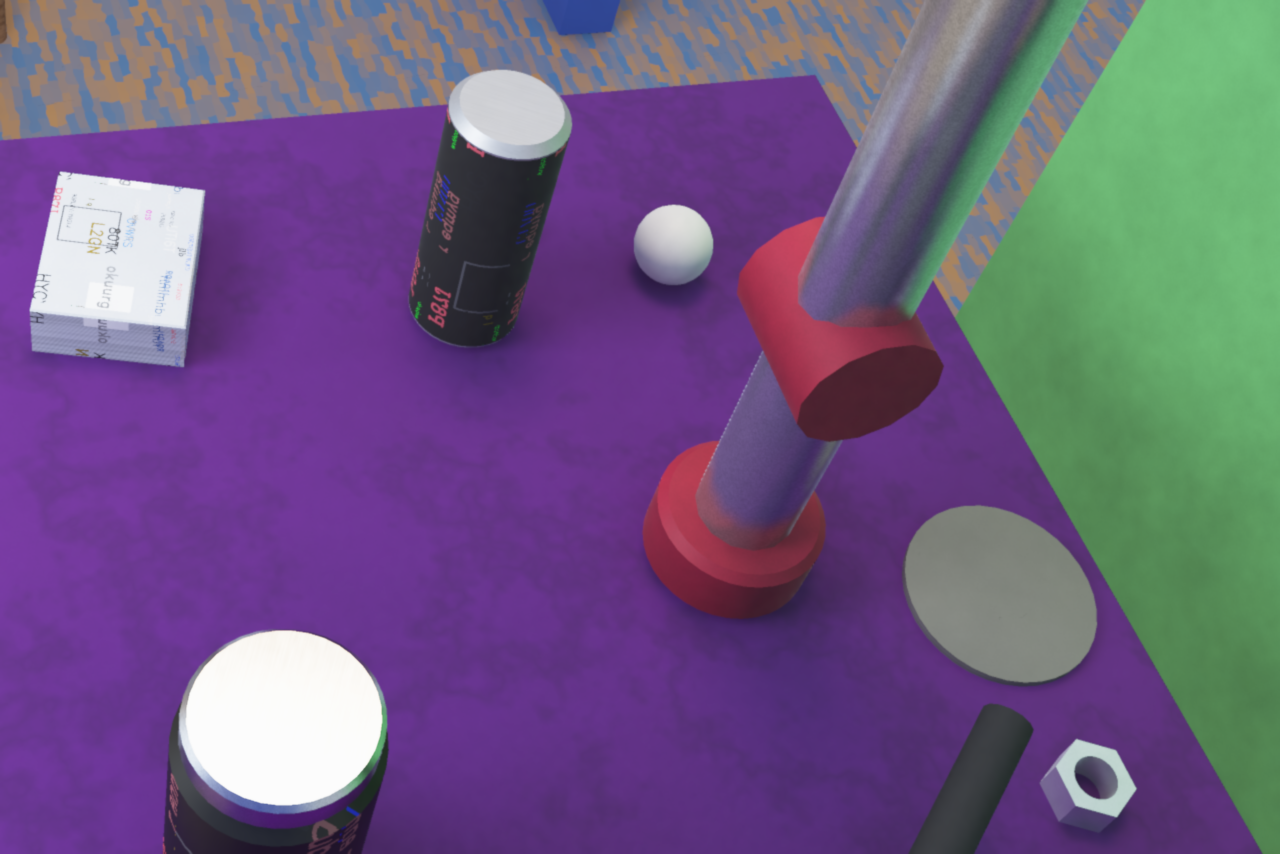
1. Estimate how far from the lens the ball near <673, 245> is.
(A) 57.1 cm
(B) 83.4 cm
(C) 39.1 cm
B
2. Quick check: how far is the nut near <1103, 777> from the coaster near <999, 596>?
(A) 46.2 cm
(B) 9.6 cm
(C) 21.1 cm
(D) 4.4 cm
B
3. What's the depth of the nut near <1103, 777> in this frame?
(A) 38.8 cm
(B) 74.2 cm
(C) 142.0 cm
B
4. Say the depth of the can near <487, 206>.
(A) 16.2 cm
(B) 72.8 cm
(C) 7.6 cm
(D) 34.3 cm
B
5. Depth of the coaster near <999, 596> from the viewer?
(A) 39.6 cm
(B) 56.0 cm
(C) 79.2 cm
C
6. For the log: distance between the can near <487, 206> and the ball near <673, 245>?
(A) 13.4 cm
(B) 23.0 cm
A
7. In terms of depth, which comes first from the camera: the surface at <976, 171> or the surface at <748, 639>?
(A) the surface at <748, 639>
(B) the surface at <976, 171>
B
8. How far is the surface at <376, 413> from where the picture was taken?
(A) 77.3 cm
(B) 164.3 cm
A
